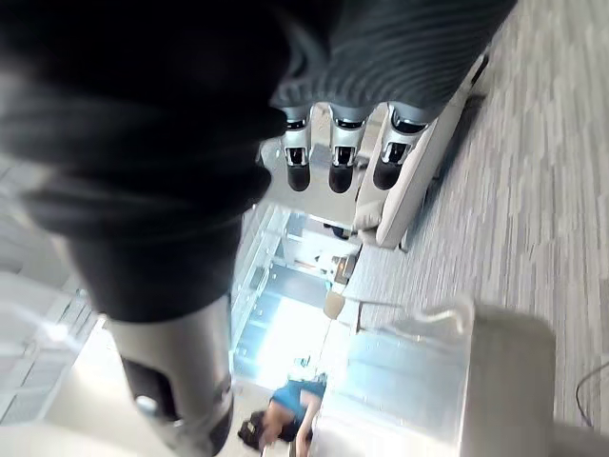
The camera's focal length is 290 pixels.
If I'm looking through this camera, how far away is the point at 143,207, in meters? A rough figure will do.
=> 0.05
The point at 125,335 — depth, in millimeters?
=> 65
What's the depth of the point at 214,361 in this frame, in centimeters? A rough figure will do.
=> 8
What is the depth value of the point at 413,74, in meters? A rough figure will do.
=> 0.08
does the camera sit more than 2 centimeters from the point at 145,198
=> Yes
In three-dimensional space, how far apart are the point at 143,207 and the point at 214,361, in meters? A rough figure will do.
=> 0.05
